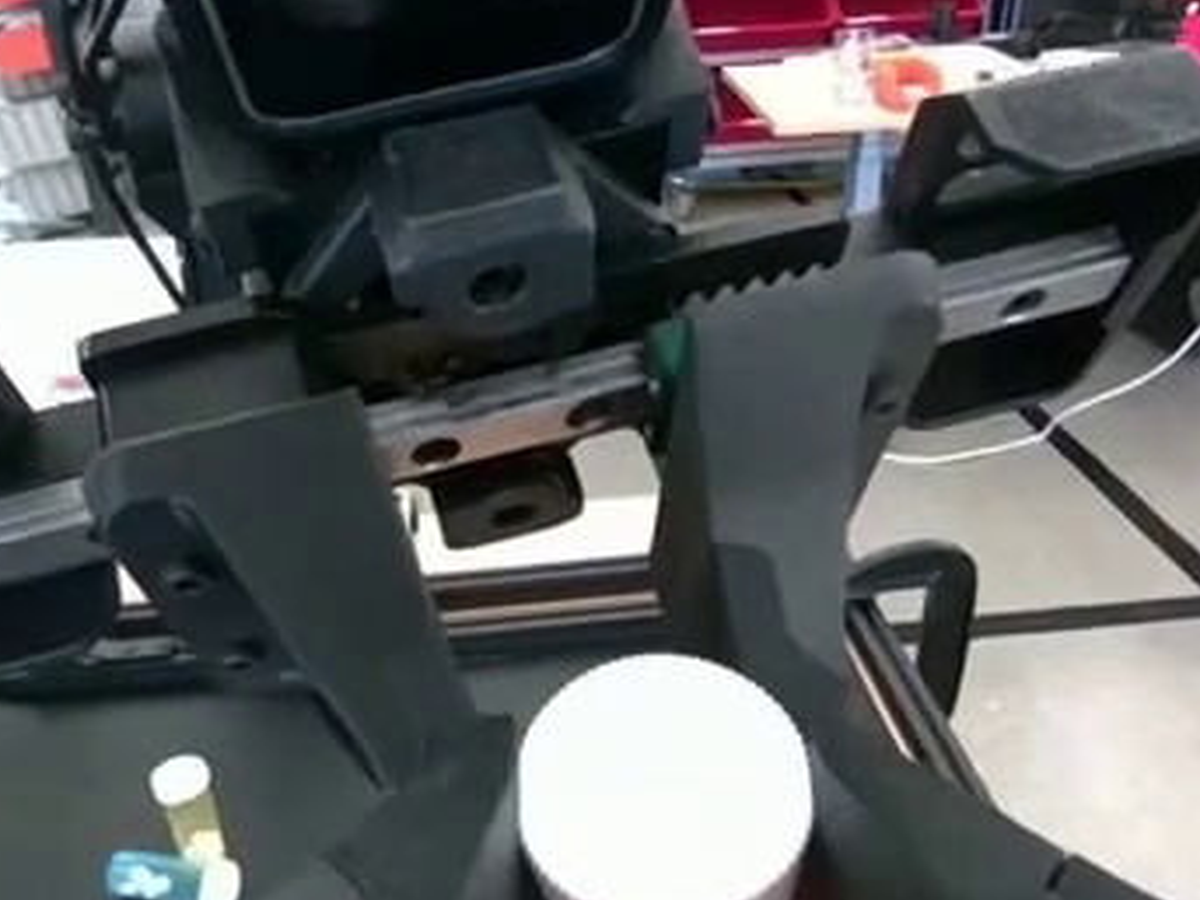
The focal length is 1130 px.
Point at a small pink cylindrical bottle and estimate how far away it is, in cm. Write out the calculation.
Location: (659, 765)
Endpoints: (544, 889), (792, 889)
Size in the image = 792 - 544 = 248 px
True size ≈ 2.1 cm
Depth = focal length × true size / size in the image = 1130 × 2.1 / 248 = 9.6 cm
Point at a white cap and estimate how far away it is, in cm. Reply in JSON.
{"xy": [176, 779], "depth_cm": 55.4}
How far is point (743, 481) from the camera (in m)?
0.13
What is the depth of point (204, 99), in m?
0.12
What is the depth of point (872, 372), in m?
0.13
